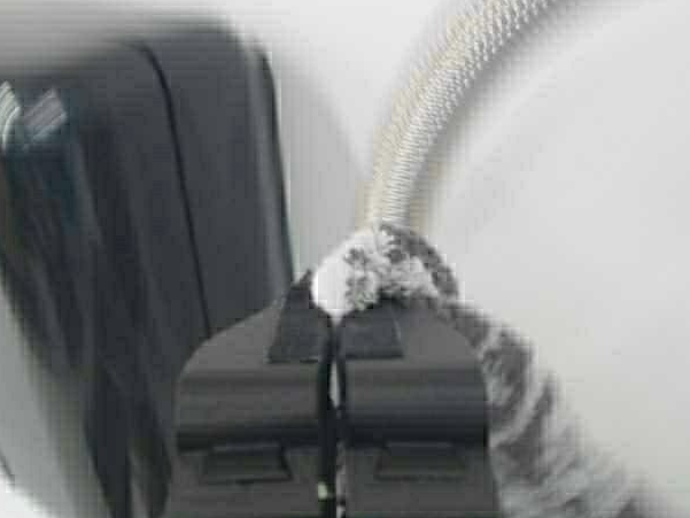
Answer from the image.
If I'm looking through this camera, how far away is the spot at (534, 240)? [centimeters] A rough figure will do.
33

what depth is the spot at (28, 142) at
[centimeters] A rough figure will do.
30

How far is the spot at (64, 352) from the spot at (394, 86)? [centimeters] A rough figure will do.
20

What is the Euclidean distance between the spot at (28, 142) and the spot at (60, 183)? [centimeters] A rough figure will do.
2

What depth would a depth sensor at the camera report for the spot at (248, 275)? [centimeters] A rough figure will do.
43

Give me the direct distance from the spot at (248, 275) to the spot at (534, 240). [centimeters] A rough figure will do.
17

